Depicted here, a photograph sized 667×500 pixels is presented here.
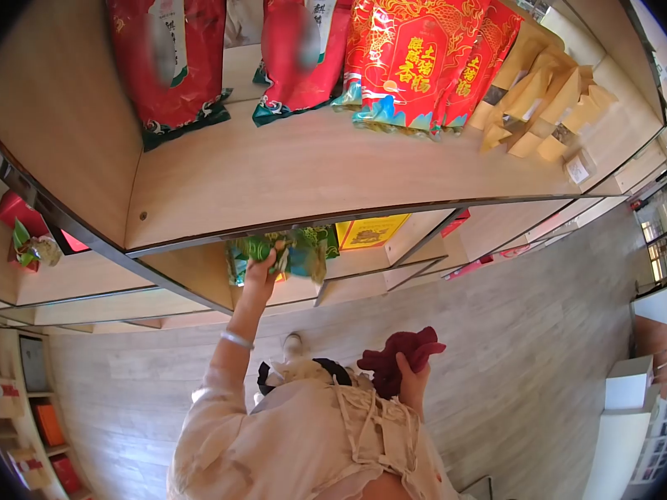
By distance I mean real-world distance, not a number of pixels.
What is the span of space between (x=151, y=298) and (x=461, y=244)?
1492 mm

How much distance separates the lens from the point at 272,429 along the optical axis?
213 millimetres

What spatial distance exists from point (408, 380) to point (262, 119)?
544 millimetres

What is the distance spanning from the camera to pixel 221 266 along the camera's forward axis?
0.704m

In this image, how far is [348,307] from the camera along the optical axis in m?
1.488

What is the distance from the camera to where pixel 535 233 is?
45.40 inches

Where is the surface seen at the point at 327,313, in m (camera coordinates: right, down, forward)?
(-0.036, 0.358, 1.428)

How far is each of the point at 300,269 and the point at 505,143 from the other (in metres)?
0.574

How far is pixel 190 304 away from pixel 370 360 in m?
0.758

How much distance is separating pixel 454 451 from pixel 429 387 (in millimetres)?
615

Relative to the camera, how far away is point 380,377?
0.499 m

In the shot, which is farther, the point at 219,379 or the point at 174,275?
the point at 174,275

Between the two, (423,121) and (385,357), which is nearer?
(423,121)

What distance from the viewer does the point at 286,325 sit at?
52.68 inches

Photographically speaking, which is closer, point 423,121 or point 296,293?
point 423,121

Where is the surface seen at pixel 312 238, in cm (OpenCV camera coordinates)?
(-5.9, -3.2, 72.6)

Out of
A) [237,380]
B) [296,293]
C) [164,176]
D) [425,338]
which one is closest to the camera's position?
[164,176]

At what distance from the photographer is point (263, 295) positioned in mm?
485

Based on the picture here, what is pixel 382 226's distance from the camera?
0.644m

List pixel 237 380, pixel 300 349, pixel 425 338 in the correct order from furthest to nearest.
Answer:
pixel 300 349 > pixel 425 338 > pixel 237 380

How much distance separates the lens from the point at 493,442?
46.77 inches

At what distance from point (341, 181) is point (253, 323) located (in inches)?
11.98

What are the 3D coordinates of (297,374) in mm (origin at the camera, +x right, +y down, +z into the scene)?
(-73, 253, 474)
